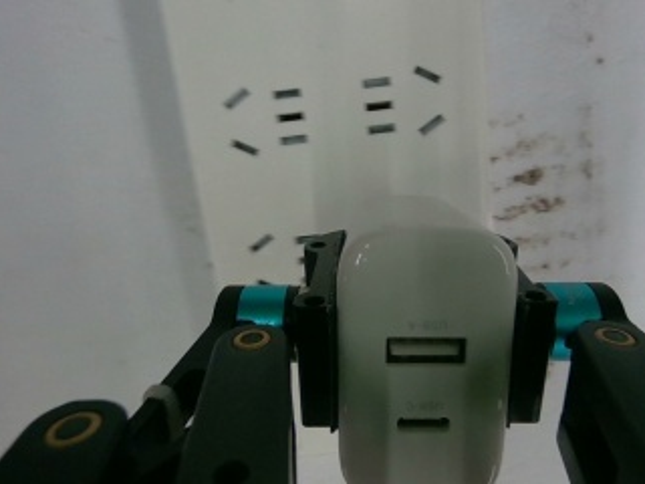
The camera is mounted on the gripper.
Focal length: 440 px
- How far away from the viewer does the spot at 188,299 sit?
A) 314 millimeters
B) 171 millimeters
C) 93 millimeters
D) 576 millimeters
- B)
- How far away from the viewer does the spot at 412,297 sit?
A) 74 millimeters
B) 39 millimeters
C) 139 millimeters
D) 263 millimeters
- A)
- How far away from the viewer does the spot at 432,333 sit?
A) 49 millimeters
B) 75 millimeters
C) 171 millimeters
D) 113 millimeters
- B)
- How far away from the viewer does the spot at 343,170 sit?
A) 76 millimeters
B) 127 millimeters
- B)
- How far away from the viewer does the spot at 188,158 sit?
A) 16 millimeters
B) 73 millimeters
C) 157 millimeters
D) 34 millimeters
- C)
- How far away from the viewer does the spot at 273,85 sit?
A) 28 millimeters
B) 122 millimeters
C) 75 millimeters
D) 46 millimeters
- B)
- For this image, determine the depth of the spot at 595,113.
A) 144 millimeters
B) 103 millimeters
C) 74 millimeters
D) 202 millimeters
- A)
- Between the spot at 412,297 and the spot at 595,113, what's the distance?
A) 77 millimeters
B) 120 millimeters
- B)
